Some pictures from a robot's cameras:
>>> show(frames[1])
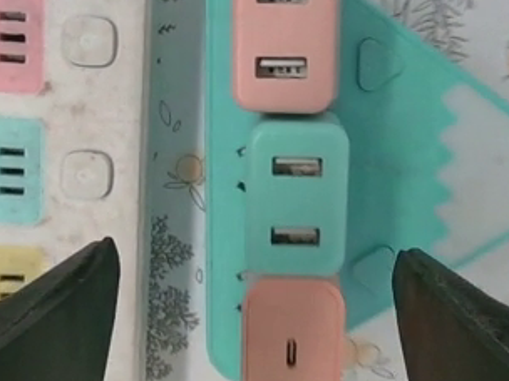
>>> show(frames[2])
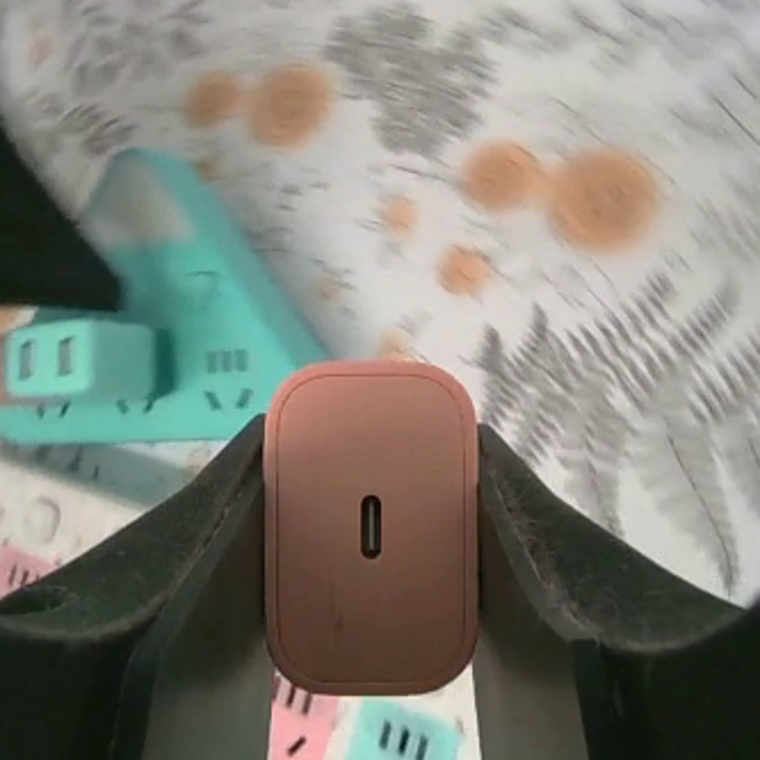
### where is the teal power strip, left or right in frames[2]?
left

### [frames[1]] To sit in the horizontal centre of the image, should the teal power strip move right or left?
left

